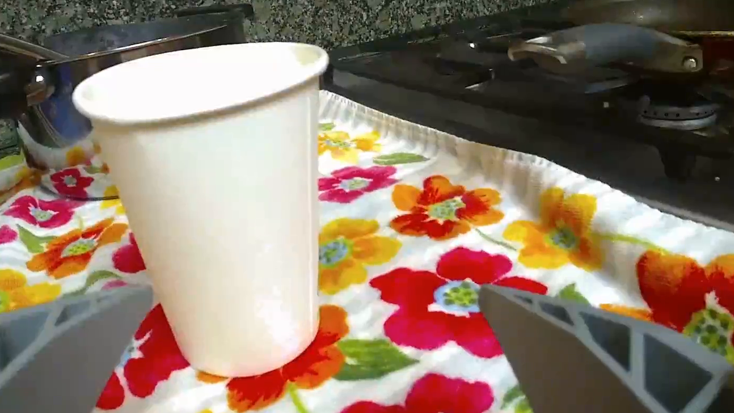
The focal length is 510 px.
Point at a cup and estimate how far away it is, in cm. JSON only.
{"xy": [217, 213], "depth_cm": 14.9}
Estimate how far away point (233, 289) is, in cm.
16.4
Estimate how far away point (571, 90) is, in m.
0.38
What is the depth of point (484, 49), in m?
0.54
